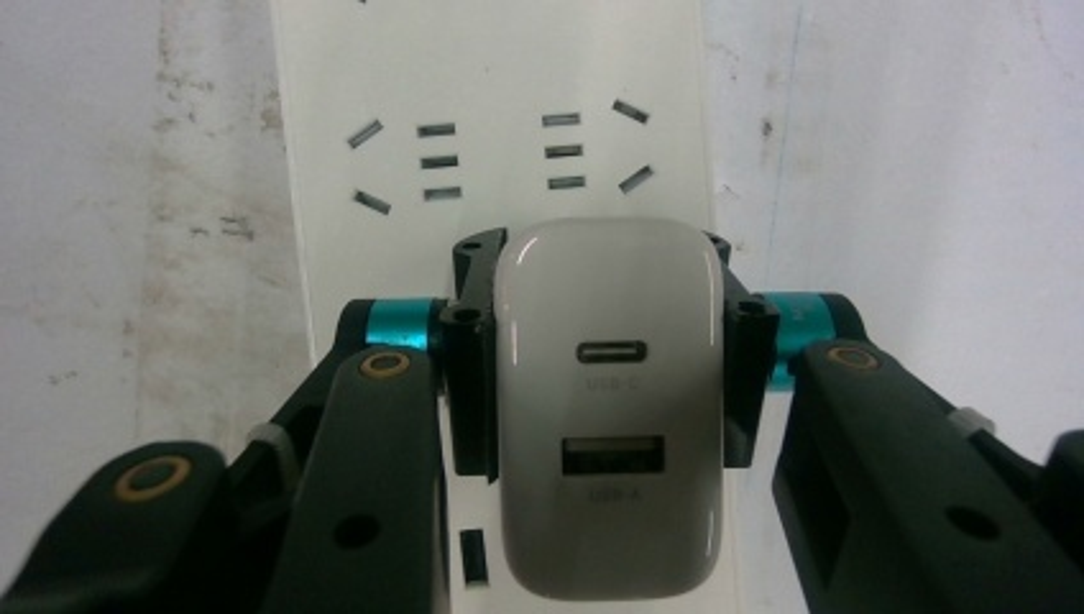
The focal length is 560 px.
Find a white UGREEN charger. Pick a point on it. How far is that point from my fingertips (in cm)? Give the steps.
Where the fingertips would meet: at (585, 338), depth ~ 11.2 cm
White UGREEN charger: at (607, 300), depth ~ 8.6 cm
Forward = object depth - fingertip depth = 8.6 - 11.2 = -2.6 cm
Right of the fingertips ~ 0.1 cm
Down from the fingertips ~ -0.7 cm
Straight-line distance = sqrt(forward**2 + right**2 + down**2) = sqrt((-2.6)**2 + 0.1**2 + (-0.7)**2) = 2.7 cm
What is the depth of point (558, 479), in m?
0.09
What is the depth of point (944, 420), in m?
0.06
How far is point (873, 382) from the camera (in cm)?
7.1
